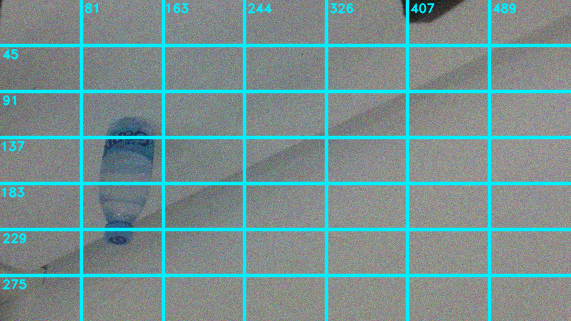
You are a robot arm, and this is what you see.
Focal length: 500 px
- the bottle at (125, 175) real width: 61 mm
